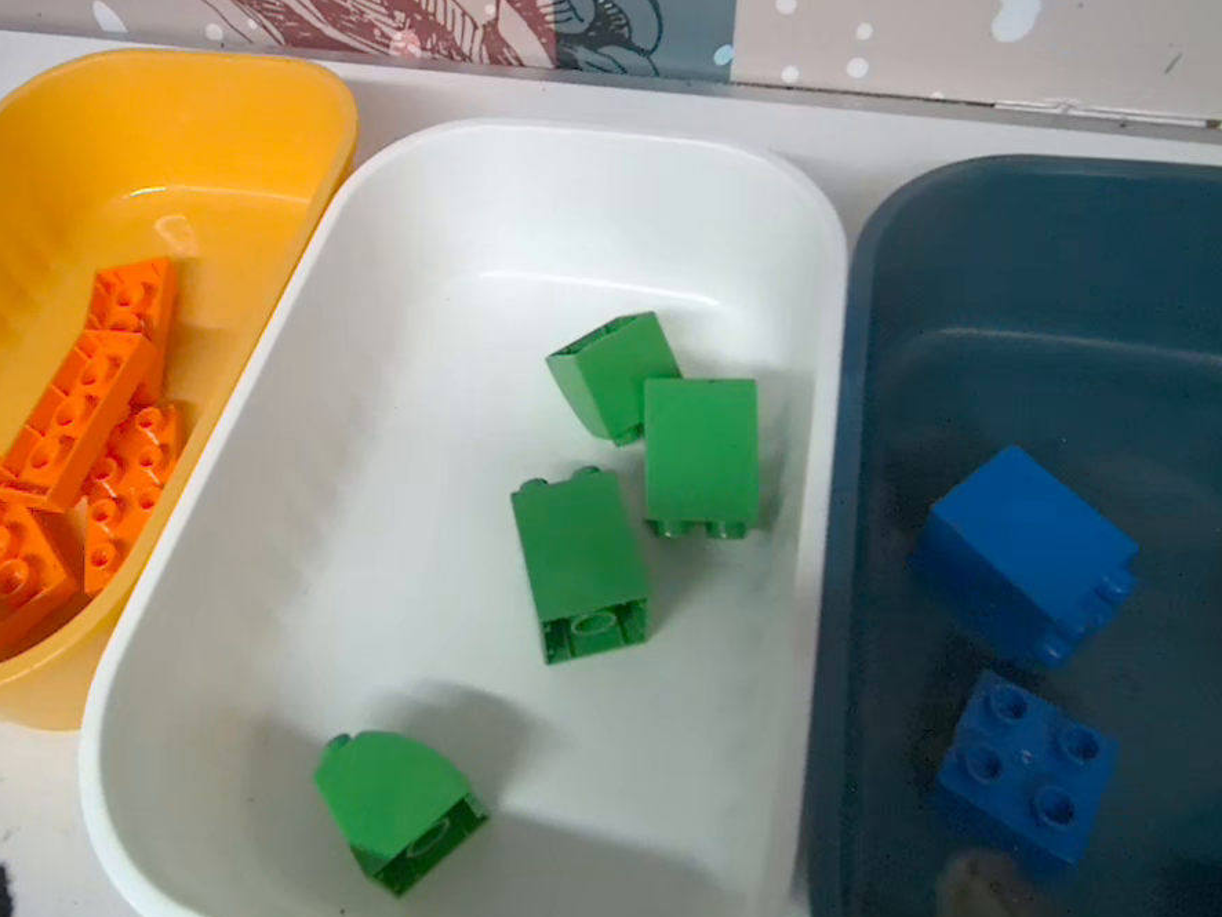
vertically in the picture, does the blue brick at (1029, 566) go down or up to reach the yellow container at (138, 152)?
Up
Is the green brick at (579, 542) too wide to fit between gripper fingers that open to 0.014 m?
Yes
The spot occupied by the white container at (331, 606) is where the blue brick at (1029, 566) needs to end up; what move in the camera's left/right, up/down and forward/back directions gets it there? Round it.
0.19 m to the left, then 0.02 m down, then 0.06 m forward
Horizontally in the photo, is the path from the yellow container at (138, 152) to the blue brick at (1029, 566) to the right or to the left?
Right
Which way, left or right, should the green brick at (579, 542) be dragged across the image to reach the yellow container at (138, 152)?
Left
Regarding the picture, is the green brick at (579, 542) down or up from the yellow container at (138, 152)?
Down
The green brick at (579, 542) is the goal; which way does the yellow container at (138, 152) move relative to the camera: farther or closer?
Closer
